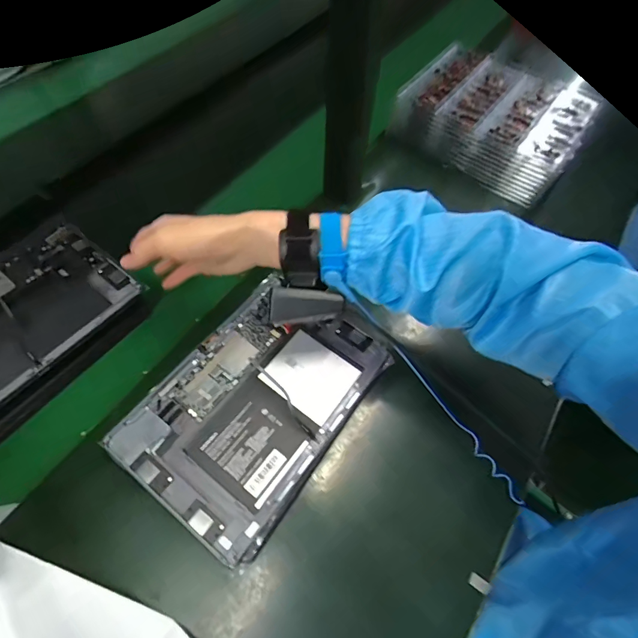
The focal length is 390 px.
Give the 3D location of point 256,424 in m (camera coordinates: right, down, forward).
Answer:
(-0.061, 0.104, 0.382)

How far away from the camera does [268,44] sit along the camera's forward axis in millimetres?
798

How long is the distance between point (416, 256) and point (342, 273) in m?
0.067

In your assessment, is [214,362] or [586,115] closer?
[214,362]

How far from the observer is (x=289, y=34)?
75.9 centimetres

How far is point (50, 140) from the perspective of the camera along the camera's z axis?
80.0 centimetres

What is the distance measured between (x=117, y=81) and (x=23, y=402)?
0.724 metres

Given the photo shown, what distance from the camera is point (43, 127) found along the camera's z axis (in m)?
0.784

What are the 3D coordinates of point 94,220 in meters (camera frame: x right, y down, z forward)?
(-0.339, -0.149, 0.587)

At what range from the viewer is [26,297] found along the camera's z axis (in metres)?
0.430

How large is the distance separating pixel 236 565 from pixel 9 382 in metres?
0.280

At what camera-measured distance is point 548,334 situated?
0.290 metres

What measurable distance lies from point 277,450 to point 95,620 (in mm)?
188

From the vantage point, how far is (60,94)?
0.780m

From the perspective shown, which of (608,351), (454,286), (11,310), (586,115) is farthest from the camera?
(586,115)

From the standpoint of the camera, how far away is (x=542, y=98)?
22.00 inches

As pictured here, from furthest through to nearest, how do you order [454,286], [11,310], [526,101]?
[526,101] → [11,310] → [454,286]

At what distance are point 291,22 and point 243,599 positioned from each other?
36.09 inches

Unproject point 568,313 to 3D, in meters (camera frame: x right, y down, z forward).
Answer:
(0.181, -0.004, 0.282)

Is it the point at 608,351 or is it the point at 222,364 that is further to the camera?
the point at 222,364

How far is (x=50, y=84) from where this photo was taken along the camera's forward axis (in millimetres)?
773

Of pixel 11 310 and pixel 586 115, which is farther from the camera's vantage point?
pixel 586 115

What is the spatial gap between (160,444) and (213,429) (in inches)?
1.94
